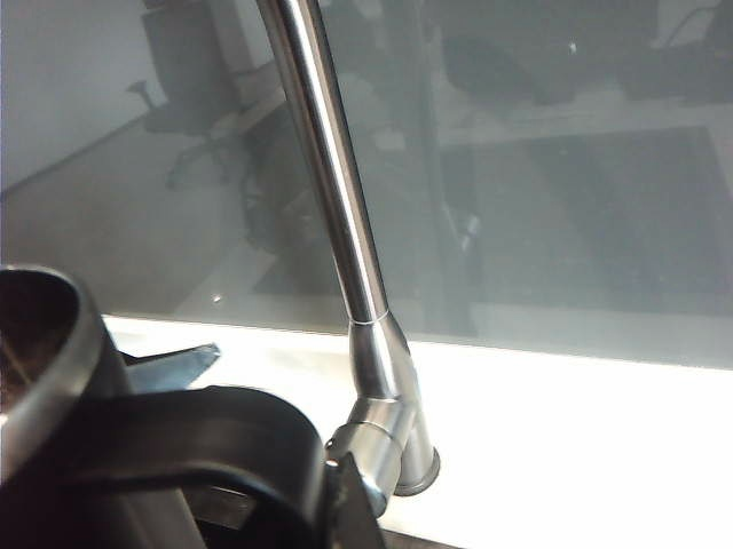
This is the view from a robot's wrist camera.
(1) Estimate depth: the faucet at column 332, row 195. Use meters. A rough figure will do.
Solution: 0.26
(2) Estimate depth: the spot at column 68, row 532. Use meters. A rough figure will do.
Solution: 0.08
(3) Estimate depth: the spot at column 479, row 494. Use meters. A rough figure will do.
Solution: 0.35
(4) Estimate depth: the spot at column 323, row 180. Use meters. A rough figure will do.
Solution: 0.26
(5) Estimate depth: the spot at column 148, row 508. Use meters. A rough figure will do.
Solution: 0.09
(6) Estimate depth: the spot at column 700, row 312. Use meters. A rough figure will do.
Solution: 0.32
